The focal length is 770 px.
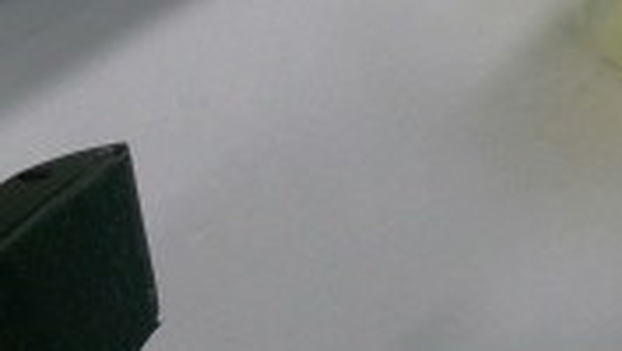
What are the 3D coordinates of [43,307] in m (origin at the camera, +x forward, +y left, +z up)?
(0.080, 0.025, -0.013)

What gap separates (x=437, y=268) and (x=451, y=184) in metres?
0.02

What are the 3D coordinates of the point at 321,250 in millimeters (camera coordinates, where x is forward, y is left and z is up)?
(152, -3, -15)

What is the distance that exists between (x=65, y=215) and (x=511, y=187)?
0.302 feet

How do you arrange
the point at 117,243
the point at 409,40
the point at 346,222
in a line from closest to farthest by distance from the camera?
the point at 117,243
the point at 346,222
the point at 409,40

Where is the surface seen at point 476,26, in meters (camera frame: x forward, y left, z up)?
(0.175, -0.039, 0.035)

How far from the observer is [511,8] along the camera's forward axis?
0.577ft

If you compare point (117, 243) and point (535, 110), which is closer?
point (117, 243)

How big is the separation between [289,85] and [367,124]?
22 mm

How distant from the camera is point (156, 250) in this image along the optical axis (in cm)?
16.1

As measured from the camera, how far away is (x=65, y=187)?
8.6 centimetres

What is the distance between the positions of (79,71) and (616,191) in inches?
5.01

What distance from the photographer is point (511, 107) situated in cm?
16.0

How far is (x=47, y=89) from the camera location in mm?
194

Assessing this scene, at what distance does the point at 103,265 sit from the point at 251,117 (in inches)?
3.49

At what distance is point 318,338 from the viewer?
14.2 centimetres

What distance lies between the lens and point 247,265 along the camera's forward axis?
15.4 centimetres

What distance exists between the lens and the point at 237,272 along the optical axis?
0.505ft

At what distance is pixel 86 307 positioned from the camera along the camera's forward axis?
0.283 ft

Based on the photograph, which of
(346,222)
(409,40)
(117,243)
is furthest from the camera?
(409,40)

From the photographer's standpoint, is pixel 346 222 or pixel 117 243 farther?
pixel 346 222

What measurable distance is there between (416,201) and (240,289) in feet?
0.12
